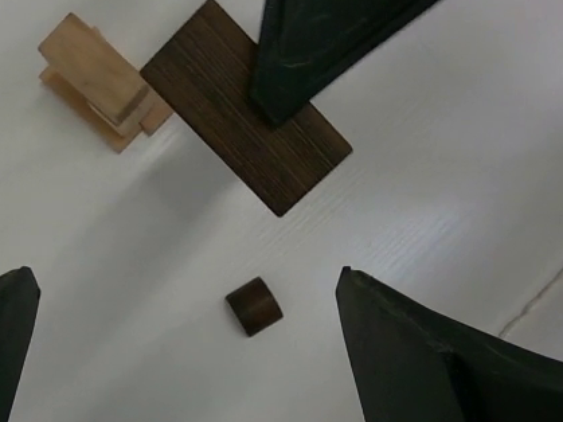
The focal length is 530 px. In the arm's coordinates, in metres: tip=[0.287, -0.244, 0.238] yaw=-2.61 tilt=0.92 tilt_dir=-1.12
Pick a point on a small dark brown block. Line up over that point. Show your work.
Small dark brown block: at (254, 307)
Where the gripper would land: (165, 255)
Error right in the picture ≈ 0.061 m
Error up in the picture ≈ -0.037 m
Picture right, in the arm's axes = (cos(yaw), sin(yaw)) = (cos(-2.61), sin(-2.61)) = (-0.862, -0.507)
Picture up, in the arm's axes = (-sin(yaw), cos(yaw)) = (0.507, -0.862)
Move = error right × picture right + error up × picture up = 0.061 × (-0.862, -0.507) + (-0.037) × (0.507, -0.862) = (-0.071, 0.001) m
New position = tip + move = (0.287, -0.244) + (-0.071, 0.001) = (0.216, -0.243) m
Length of the move = √((-0.071)² + 0.001²) = 0.071 m
Already lined up (within 0.02 m)? 0.071 ≥ 0.02, so no
